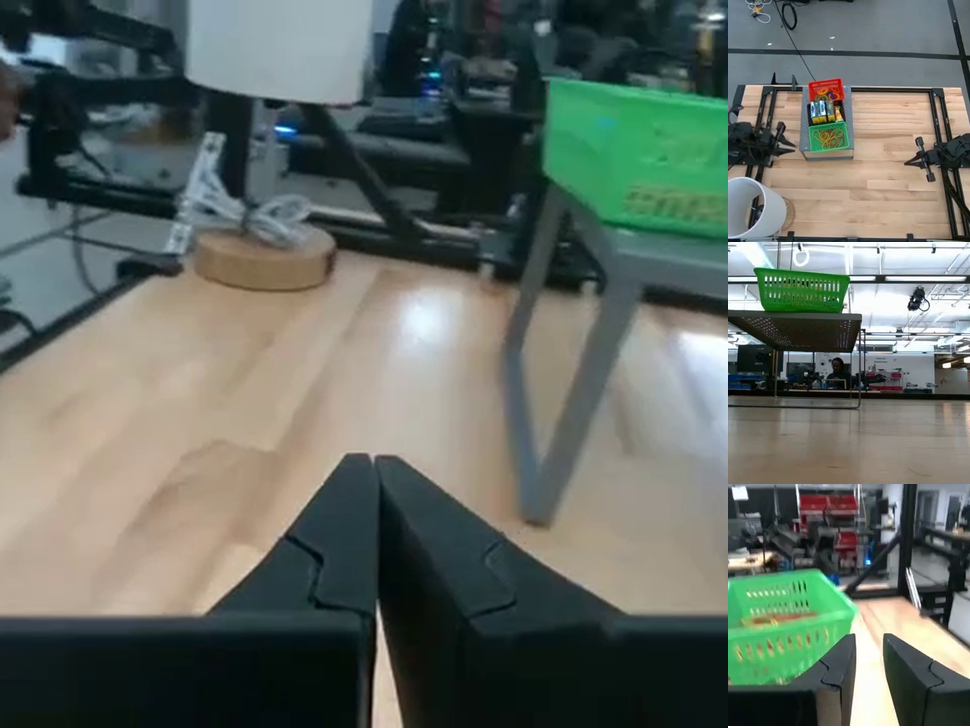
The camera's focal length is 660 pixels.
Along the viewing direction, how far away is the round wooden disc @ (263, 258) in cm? 60.3 cm
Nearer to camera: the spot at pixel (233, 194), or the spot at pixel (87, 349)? the spot at pixel (87, 349)
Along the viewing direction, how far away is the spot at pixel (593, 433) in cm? 45.6 cm
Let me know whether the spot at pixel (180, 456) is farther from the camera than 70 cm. nope
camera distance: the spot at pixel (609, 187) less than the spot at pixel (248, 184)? yep
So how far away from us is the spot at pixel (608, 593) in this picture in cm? 31.9 cm
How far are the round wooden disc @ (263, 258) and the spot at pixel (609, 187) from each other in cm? 35.8 cm
